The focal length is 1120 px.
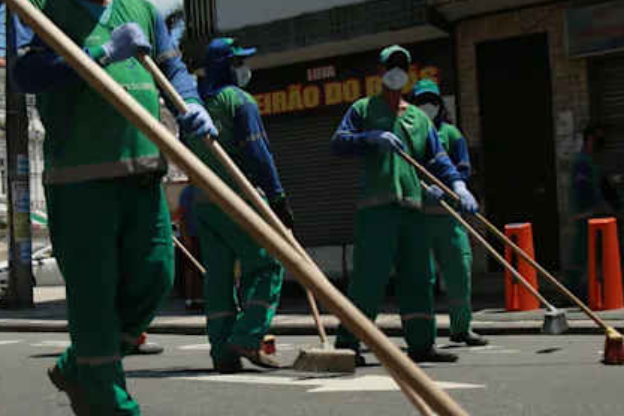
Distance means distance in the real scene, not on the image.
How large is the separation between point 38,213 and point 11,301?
4268 centimetres

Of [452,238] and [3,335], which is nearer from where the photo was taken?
[452,238]

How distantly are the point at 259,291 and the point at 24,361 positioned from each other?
2.43 meters

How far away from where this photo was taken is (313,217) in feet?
64.9

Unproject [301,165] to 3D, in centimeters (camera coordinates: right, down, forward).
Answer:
(-20, -73, 1968)

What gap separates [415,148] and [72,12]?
377 cm

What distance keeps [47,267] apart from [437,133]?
22556 mm

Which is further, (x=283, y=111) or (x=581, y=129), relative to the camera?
(x=283, y=111)

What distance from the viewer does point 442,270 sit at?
8338mm

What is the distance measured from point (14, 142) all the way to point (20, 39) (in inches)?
513

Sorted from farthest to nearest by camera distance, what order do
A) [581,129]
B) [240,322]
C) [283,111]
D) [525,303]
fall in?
[283,111]
[581,129]
[525,303]
[240,322]

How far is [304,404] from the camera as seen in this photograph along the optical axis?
555 cm

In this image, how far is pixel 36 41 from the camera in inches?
169

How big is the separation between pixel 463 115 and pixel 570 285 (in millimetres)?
4970

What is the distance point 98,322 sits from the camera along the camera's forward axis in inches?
171

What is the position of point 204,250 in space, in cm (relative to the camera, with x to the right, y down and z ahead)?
(-74, 29, 771)

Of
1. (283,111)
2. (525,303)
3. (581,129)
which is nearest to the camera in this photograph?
(525,303)

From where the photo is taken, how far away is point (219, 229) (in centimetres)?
761

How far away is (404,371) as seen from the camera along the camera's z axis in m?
2.18

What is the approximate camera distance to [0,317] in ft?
51.3

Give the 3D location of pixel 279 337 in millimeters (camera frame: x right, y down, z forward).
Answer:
(-325, 1275, 11052)

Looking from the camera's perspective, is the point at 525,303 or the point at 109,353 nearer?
the point at 109,353

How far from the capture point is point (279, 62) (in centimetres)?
1944
